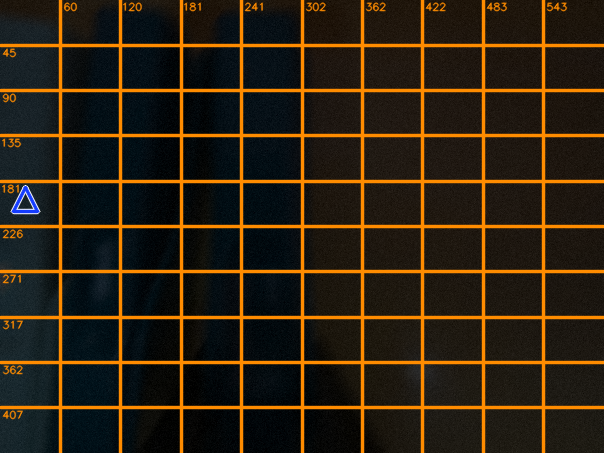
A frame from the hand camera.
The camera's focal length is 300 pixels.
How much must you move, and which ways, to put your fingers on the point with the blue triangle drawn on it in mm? left by 71 mm, then up by 50 mm, then forward by 8 mm
